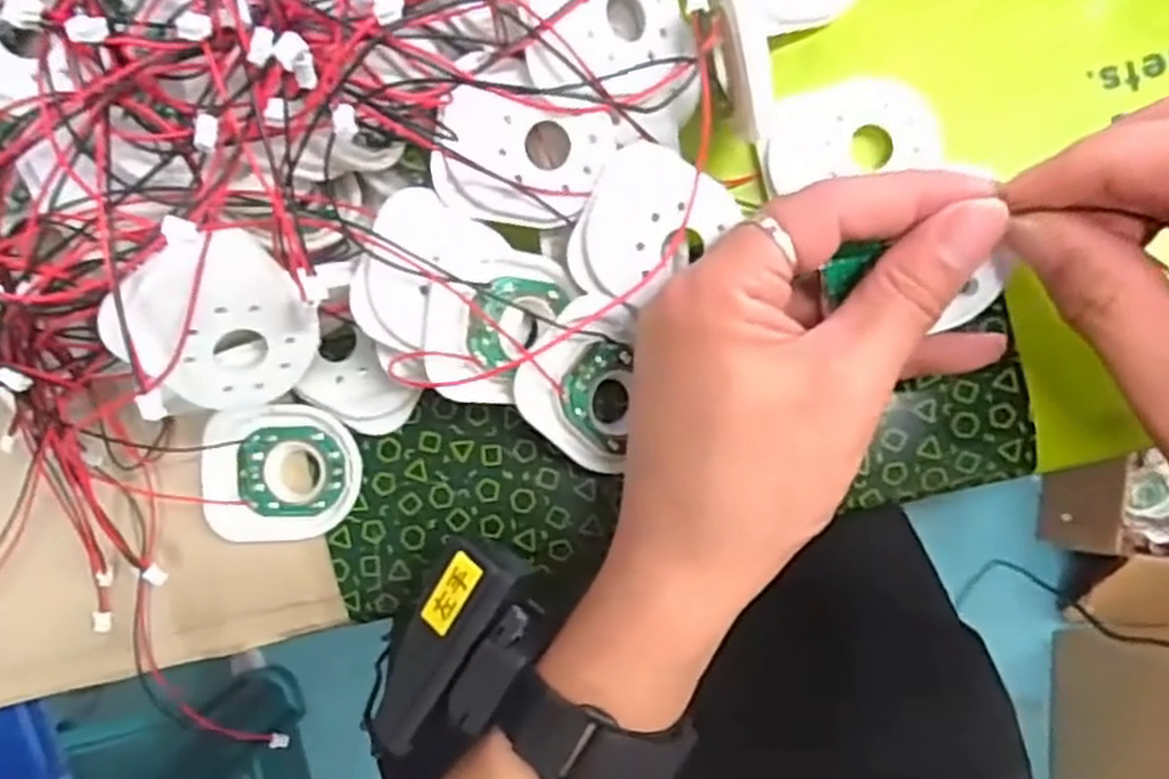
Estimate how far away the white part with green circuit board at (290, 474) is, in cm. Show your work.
Edges: (199, 474), (362, 474)
True size ~ 5.8 cm
Size in pixels = 362 - 199 = 163 px
Focal length ~ 850 px
Depth = focal length * true size / size in pixels = 850 * 5.8 / 163 = 30.2 cm
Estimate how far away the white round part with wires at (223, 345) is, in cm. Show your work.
Edges: (148, 258), (285, 394)
True size ~ 5.3 cm
Size in pixels = sqrt((285 - 148)**2 + (394 - 258)**2) = 193 px
Depth = focal length * true size / size in pixels = 850 * 5.3 / 193 = 23.3 cm
